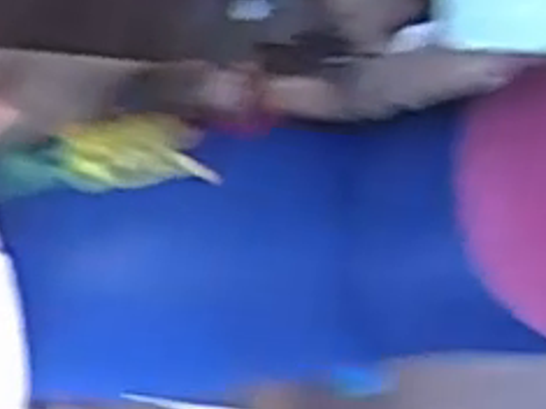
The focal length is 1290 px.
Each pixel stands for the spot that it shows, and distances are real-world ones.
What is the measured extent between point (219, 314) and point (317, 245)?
37mm

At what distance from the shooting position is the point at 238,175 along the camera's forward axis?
0.386 m

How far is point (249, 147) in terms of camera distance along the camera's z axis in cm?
39.4

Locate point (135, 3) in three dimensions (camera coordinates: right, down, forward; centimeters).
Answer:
(-19.6, -28.8, 184.3)

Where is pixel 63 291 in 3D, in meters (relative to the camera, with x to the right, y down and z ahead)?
(-0.057, 0.024, 0.360)

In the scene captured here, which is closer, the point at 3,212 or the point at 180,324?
the point at 3,212

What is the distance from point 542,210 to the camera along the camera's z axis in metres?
0.340

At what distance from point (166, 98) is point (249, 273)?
601 millimetres

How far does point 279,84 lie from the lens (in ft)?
3.233

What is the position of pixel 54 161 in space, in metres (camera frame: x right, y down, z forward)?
(-0.062, -0.012, 0.369)

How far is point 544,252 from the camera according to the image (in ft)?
1.118

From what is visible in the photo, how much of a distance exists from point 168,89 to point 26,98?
0.108 meters

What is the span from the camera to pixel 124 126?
0.382 meters

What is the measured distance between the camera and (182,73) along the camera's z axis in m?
0.984

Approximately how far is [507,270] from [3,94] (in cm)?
70.3

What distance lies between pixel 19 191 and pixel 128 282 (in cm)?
4.0

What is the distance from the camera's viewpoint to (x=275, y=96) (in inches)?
38.55

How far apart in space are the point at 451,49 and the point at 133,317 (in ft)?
4.035

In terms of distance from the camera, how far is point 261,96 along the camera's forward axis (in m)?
0.977
